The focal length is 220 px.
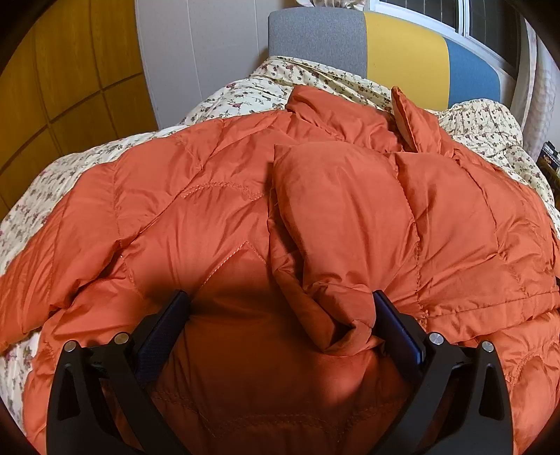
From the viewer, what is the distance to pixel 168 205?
13.3 centimetres

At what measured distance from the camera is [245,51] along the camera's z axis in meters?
0.859

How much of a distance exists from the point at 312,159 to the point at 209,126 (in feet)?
0.462

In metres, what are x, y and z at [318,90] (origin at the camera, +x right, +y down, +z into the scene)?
(0.047, -0.176, 0.219)

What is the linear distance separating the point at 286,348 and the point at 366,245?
6.3 centimetres

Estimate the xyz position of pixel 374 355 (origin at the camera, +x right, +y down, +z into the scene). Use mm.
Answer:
(44, 56, 83)

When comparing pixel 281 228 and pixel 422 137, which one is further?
pixel 422 137

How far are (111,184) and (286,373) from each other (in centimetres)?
18.2

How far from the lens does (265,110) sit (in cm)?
42.9

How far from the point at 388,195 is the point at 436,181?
5.5cm

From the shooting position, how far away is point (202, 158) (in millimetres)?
161

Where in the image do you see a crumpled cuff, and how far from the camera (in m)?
[346,332], 0.083 m

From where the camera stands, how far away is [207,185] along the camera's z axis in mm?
141

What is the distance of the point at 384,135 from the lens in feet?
0.579

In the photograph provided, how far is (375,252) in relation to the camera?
0.341ft

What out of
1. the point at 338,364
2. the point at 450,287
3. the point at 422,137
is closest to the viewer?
the point at 338,364

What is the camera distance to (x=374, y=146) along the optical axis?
0.173m

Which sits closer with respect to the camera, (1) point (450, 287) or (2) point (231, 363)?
(2) point (231, 363)
